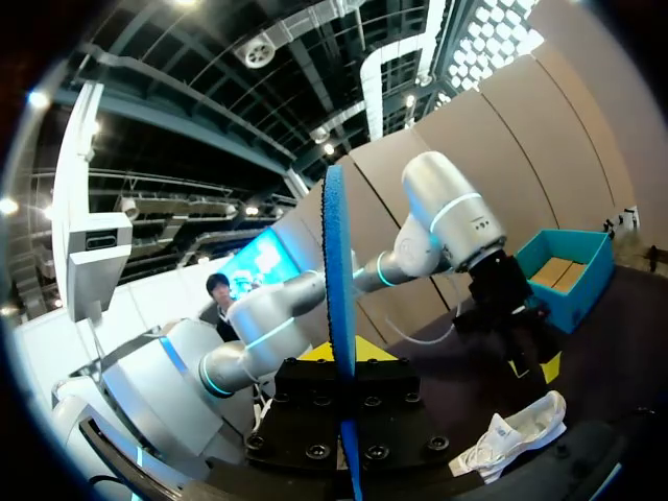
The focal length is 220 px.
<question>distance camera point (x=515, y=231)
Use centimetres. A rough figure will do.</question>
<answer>The z-distance from the camera to point (x=515, y=231) is 159 cm.</answer>
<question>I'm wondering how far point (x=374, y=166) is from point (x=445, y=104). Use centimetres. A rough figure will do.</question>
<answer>The estimated distance from point (x=374, y=166) to point (x=445, y=104) is 95 cm.</answer>
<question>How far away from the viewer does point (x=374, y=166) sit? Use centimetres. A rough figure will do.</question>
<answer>The camera sees point (x=374, y=166) at a depth of 161 cm.</answer>
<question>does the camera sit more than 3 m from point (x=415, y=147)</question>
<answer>nope</answer>
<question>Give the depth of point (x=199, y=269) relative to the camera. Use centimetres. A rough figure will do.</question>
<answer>Seen from the camera, point (x=199, y=269) lies at a depth of 302 cm.</answer>
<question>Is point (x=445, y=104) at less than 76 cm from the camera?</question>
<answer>nope</answer>
